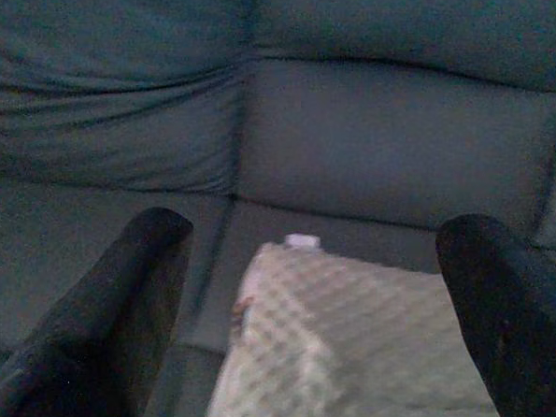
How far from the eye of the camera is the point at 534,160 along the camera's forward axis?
0.60 meters

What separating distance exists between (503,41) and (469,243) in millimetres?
583

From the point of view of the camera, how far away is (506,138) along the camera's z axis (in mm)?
586

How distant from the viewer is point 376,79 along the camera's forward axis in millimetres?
582

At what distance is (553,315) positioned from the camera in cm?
6.0

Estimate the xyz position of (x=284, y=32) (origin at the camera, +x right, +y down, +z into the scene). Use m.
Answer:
(0.010, -0.262, 0.566)

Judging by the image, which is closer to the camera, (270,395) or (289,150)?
(270,395)

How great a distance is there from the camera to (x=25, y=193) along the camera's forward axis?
0.57 metres

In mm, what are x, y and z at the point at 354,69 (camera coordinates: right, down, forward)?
(119, -214, 584)

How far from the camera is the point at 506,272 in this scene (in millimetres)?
73

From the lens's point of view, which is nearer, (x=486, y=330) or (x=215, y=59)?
(x=486, y=330)

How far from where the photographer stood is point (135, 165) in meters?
0.59

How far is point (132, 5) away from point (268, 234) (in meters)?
0.36

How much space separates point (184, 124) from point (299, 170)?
191 mm

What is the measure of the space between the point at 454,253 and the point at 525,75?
61.8 cm

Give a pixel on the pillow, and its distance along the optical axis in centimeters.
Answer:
[361, 352], 33.5 centimeters

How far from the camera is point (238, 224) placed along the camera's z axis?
580mm
